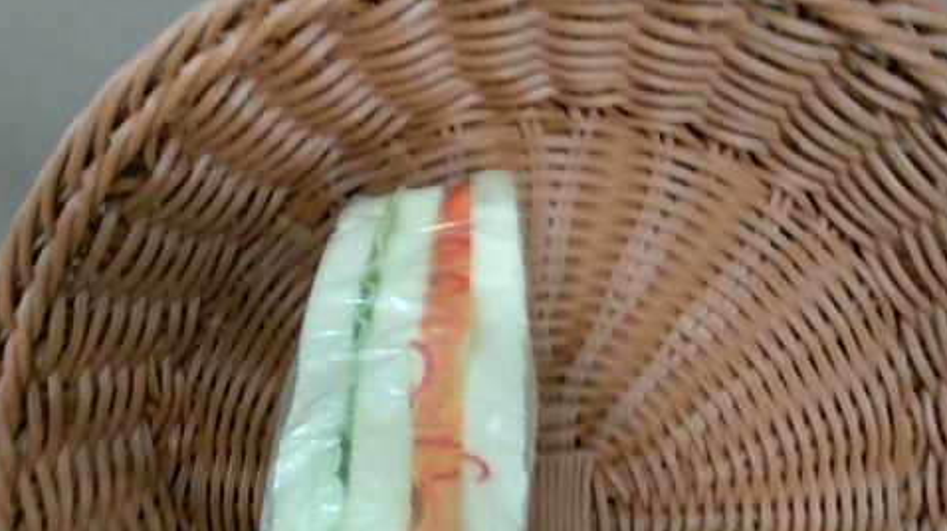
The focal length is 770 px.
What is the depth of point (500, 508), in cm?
14.4
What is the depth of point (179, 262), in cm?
20.5
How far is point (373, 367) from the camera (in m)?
0.155
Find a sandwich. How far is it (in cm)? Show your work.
Position in the image: (405, 508)
Edges: (271, 477), (527, 504)
Apparent size = sqrt((527 - 271)^2 + (504 - 477)^2) = 257 px
Actual size: about 4.9 cm
Distance = focal length * actual size / apparent size = 770 * 4.9 / 257 = 14.7 cm
